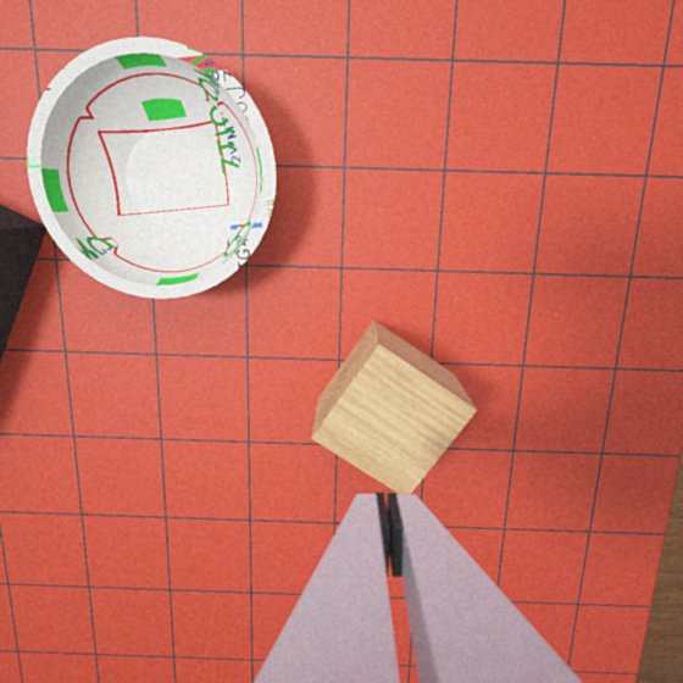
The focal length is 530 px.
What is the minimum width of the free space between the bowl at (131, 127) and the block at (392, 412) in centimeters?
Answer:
5.4
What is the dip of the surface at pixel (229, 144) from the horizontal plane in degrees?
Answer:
43
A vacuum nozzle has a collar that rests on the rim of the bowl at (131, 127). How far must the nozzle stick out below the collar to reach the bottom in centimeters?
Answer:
2.6
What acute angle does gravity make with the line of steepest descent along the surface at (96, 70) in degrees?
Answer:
15
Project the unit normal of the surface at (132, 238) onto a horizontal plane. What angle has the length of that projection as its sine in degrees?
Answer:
45
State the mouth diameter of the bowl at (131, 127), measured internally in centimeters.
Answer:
7.7
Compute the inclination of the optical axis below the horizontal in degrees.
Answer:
76
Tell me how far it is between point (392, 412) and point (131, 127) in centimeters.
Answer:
14.4
